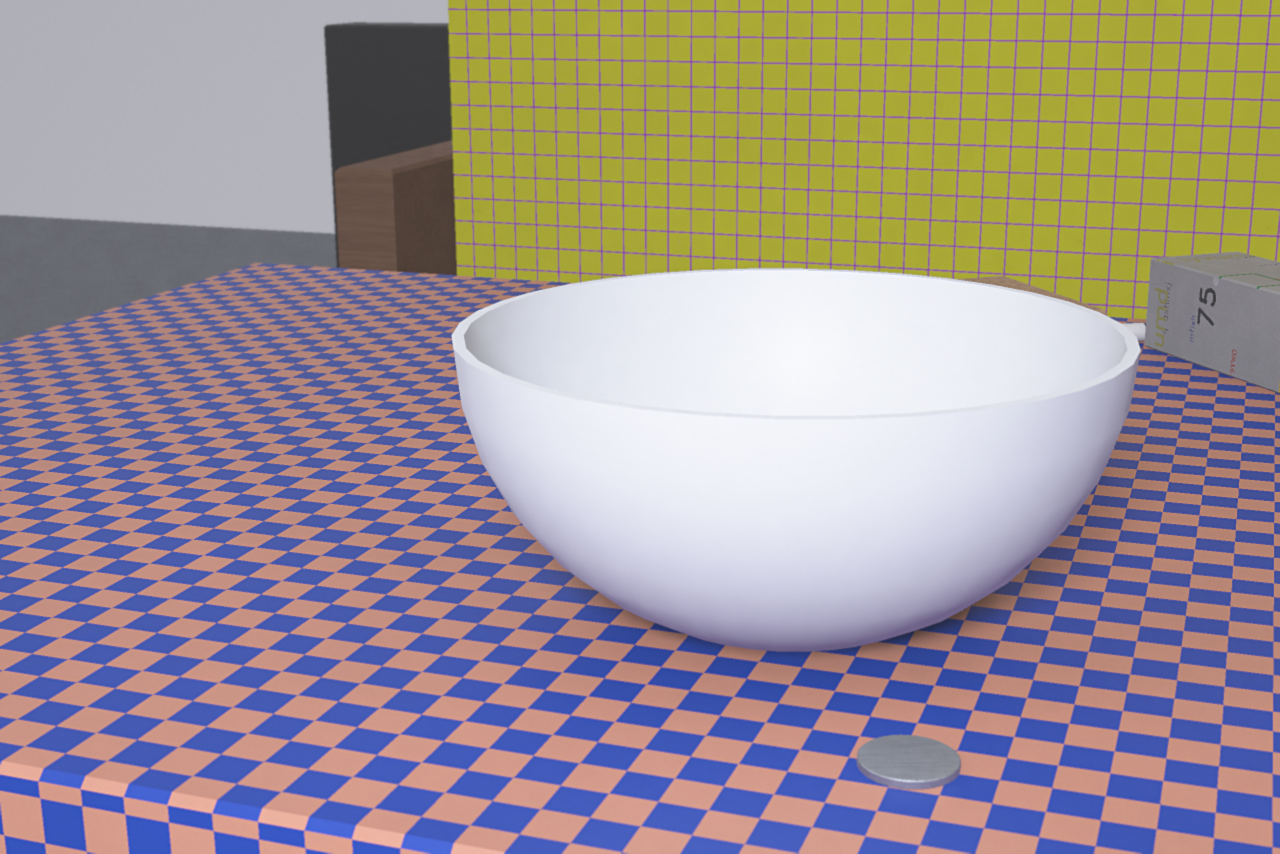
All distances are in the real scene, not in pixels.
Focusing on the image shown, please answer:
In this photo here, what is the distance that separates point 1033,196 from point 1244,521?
57.6 cm

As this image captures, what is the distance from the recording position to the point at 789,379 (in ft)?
1.692

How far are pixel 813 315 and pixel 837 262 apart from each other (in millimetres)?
604

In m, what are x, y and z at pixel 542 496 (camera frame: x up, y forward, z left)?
(-0.016, 0.392, 0.022)

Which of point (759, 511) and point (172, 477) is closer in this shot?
point (759, 511)

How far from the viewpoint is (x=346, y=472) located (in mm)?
564

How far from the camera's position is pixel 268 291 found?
860mm

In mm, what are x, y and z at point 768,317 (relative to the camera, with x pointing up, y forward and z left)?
(33, 517, -39)

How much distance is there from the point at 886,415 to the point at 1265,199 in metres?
0.742

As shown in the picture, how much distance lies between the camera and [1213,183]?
1021mm

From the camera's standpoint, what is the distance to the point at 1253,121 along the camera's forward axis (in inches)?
39.54

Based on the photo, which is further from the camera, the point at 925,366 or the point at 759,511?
the point at 925,366

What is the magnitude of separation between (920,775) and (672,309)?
0.197 meters

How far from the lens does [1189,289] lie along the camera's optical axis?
69.9 cm

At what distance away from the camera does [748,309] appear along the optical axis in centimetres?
51.6

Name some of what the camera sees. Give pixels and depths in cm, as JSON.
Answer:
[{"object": "bowl", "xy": [794, 487], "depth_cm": 35.9}]

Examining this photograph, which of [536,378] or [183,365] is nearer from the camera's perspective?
[536,378]

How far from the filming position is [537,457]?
38.5 centimetres
